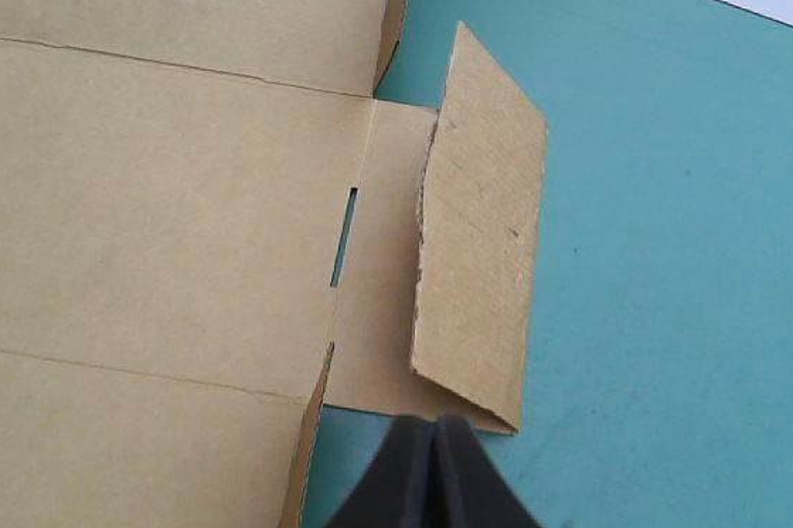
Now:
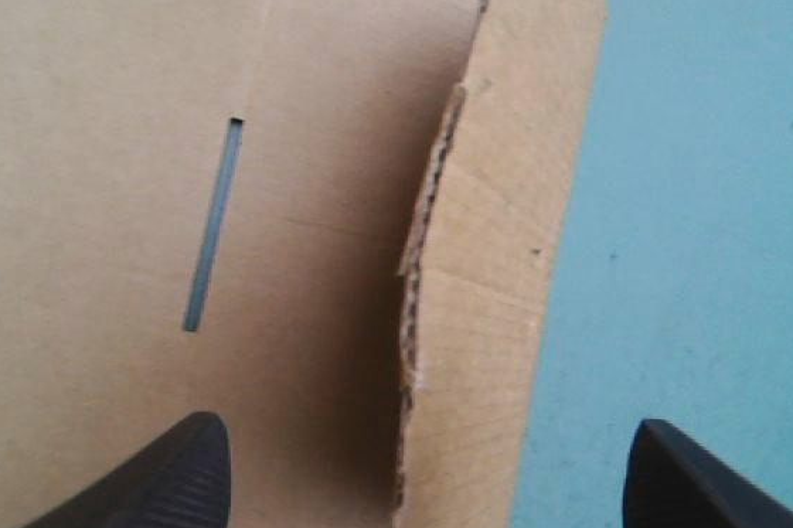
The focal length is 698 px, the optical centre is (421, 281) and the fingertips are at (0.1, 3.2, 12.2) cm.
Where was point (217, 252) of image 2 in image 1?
[345, 250]
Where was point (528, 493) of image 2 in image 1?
[535, 387]
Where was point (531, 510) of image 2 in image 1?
[539, 397]
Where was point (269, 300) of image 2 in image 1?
[372, 273]
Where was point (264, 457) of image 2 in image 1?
[373, 352]
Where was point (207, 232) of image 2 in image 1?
[340, 241]
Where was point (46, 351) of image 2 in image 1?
[265, 296]
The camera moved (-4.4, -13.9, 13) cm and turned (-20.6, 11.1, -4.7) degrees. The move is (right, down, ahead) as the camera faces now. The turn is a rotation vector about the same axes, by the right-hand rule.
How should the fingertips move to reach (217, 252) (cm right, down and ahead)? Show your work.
In image 1: (345, 250)
Lens distortion: small
Corrected for the turn = (345, 250) rotated by (20.6, -11.1, 4.7) degrees = (203, -39)
Parallax in y = -39 - 252 = -291 px
Pixels from centre = -39 - 281 = -320 px
Depth = (focal length × move down - pixels from centre × move ahead) / parallax = (698 × (-13.9) - (-320) × 13) / (-291) = (-9702.2 - (-4160)) / (-291) = -5542.2 / (-291) = 19.0 cm
Right of the camera = (x - centre x) × depth / focal length = (217 - 421) × 19.0 / 698 = -5.6 cm
Down from the camera = (y - centre y) × depth / focal length = (252 - 281) × 19.0 / 698 = -0.8 cm
Offset = (right, down, depth) - fingertips = (-5.6, -0.8, 19.0) - (0.1, 3.2, 12.2) = (-5.7, -4.0, 6.8) cm
Between the fingers? no
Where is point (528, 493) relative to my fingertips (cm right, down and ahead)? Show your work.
In image 1: (535, 387)
Lens distortion: small
Corrected for the turn = (535, 387) rotated by (20.6, -11.1, 4.7) degrees = (399, 136)
Parallax in y = 136 - 493 = -357 px
Pixels from centre = 136 - 281 = -145 px
Depth = (focal length × move down - pixels from centre × move ahead) / parallax = (698 × (-13.9) - (-145) × 13) / (-357) = (-9702.2 - (-1885)) / (-357) = -7817.2 / (-357) = 21.9 cm
Right of the camera = (x - centre x) × depth / focal length = (528 - 421) × 21.9 / 698 = 3.4 cm
Down from the camera = (y - centre y) × depth / focal length = (493 - 281) × 21.9 / 698 = 6.7 cm
Offset = (right, down, depth) - fingertips = (3.4, 6.7, 21.9) - (0.1, 3.2, 12.2) = (3.3, 3.5, 9.7) cm
Between the fingers? no
